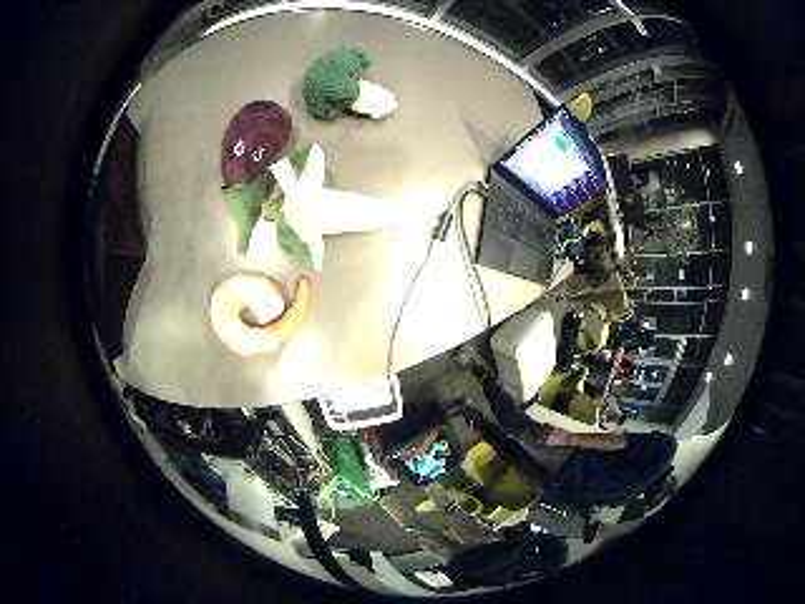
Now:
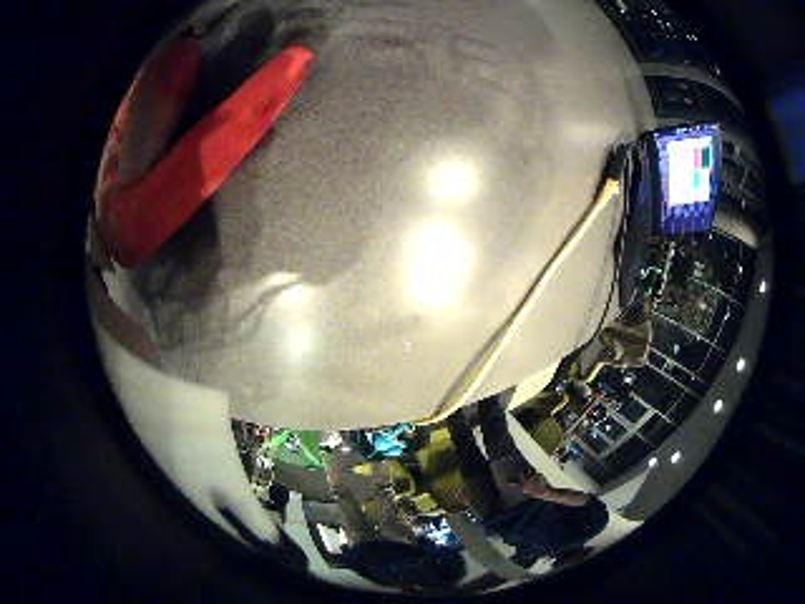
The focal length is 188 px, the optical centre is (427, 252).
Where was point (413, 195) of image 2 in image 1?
[344, 293]
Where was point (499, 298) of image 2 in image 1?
[387, 312]
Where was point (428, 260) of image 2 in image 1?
[355, 308]
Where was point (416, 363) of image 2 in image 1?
[366, 343]
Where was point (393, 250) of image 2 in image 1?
[344, 308]
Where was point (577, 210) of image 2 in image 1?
[417, 265]
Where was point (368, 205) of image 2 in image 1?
[334, 300]
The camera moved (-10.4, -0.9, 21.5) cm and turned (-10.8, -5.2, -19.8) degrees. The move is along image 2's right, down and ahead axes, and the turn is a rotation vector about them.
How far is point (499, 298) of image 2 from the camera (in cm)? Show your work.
Match in image 1: (387, 312)
Lens distortion: small
Without the rotation = (387, 312) rotated by (10.8, 5.2, 19.8) degrees = (394, 262)
Parallax in x = 394 - 499 = -105 px
Pixels from centre = 394 - 427 = -33 px
Depth = (focal length * move right - pixels from centre * move ahead) / parallax = (188 * (-10.4) - (-33) * 21.5) / (-105) = (-1955.2 - (-709.5)) / (-105) = -1245.7 / (-105) = 11.9 cm
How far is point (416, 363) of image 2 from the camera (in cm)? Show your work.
Match in image 1: (366, 343)
Lens distortion: too large to triangulate
Depth by eye ≈ 9.9 cm
